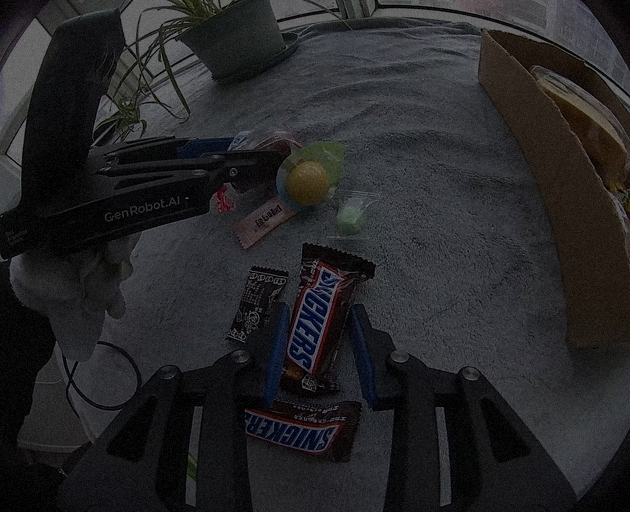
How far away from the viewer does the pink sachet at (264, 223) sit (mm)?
158
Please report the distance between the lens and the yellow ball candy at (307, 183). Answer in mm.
137
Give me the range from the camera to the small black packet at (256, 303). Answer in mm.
135
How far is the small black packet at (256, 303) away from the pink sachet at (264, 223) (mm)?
54
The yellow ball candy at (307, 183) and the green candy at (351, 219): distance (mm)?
32
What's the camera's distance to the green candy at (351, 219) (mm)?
133
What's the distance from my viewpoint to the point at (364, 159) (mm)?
159
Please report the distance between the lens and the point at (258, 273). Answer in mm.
149
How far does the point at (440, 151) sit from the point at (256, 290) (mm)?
153
